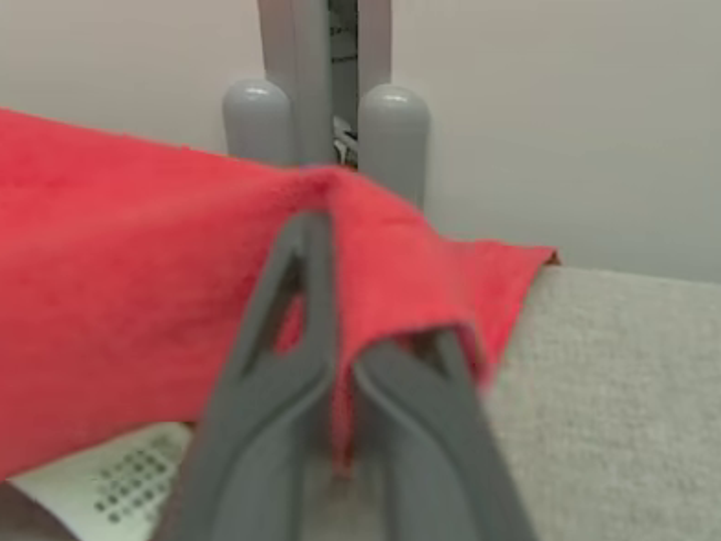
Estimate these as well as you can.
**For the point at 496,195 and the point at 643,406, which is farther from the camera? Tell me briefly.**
Farther: the point at 496,195

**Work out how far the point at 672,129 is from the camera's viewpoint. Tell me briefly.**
That's 466 mm.

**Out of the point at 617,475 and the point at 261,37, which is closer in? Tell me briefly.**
Going with the point at 617,475.

